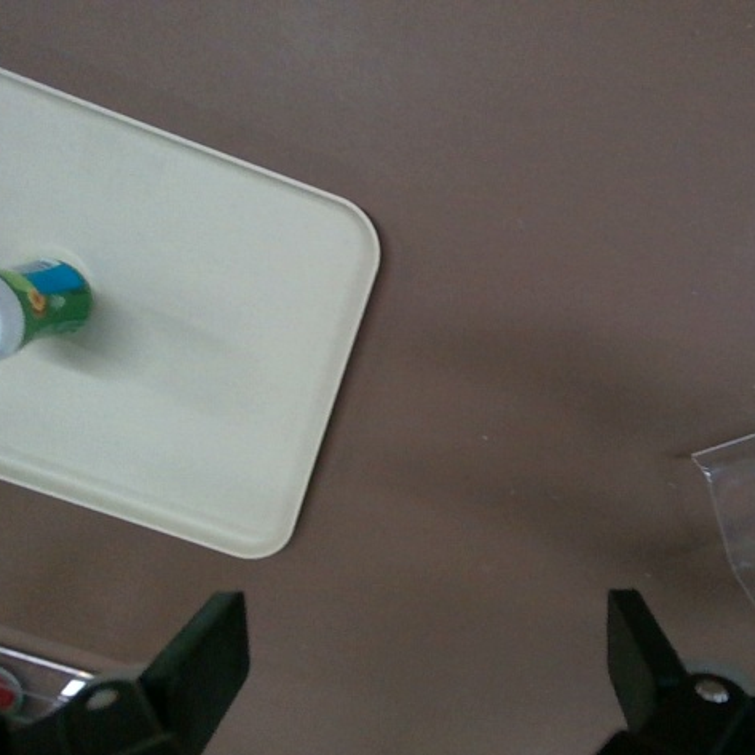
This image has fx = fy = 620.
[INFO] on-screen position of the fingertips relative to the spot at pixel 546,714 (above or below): above
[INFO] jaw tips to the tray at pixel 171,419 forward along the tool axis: 275 mm
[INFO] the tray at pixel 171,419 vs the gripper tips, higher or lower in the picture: higher
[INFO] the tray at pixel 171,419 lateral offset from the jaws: 200 mm left
